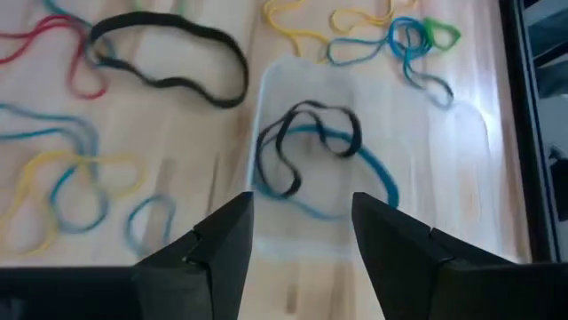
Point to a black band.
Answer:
(281,139)

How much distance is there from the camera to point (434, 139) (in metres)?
0.330

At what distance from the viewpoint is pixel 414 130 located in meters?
0.324

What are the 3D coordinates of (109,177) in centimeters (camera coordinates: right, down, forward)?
(-13.7, 1.4, 22.9)

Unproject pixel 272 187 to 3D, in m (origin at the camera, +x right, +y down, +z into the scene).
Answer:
(-0.008, 0.025, 0.263)

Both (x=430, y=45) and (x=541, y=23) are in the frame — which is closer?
(x=430, y=45)

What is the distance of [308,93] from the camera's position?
29.9 cm

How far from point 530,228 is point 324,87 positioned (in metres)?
0.289

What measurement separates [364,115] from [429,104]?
0.307 ft

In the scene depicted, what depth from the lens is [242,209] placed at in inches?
3.44

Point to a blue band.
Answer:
[356, 164]

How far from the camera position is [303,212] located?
0.265 meters

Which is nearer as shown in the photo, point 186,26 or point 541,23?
point 186,26

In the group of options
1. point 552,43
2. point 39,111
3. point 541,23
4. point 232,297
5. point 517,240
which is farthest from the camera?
point 541,23

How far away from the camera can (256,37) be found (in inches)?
11.75

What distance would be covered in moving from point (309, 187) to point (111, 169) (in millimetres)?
169

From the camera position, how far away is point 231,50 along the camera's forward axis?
0.941ft

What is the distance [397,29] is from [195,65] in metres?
0.250

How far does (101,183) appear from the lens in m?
0.226
